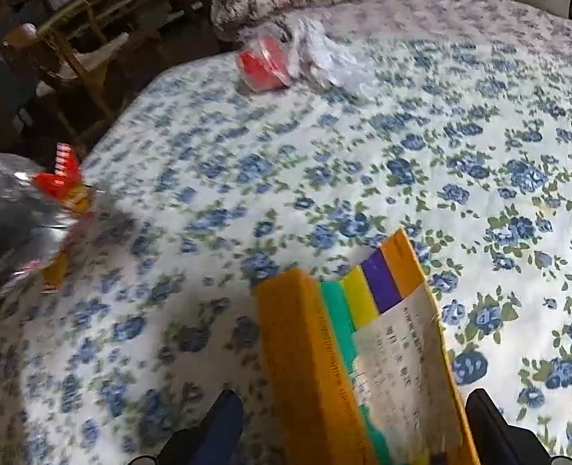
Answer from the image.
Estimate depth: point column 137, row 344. Close to 0.171 m.
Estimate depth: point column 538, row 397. Close to 0.099 m.
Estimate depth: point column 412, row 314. Close to 0.110 m.
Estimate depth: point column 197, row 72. Close to 0.371 m.
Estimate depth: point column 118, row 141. Close to 0.330 m.
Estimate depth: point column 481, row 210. Close to 0.161 m.
